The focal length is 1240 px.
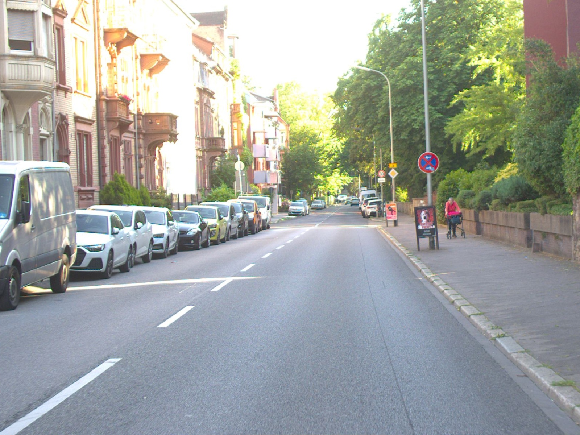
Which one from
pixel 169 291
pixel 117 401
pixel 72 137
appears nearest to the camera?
pixel 117 401

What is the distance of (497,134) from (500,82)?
4403 mm

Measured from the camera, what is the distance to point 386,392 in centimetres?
998

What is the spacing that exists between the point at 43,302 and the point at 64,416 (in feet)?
39.2

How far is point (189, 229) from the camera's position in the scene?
1646 inches

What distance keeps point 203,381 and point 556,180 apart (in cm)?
1902

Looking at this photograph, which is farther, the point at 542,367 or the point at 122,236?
the point at 122,236

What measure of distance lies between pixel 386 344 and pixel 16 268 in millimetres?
7248

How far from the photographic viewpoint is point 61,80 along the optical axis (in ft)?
128

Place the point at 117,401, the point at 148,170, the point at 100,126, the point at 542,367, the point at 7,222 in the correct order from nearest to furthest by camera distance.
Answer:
1. the point at 117,401
2. the point at 542,367
3. the point at 7,222
4. the point at 100,126
5. the point at 148,170

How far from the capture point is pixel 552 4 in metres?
56.9

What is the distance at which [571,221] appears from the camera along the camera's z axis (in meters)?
26.1

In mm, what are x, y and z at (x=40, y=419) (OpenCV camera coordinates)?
(-1749, 1409, 8717)

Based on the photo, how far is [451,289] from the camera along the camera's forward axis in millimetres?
20558

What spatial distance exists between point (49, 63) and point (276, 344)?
2657cm

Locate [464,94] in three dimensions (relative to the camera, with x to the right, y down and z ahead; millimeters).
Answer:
(11103, -7734, 78803)

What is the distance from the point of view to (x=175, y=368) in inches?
447

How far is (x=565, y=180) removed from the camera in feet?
90.6

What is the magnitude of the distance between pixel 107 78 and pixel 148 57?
9.47 meters

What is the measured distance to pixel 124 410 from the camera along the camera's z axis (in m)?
9.19

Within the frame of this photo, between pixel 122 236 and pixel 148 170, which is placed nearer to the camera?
pixel 122 236

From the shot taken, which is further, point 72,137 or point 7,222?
point 72,137

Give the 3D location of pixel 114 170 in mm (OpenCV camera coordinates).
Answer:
(-7408, -1963, 52536)
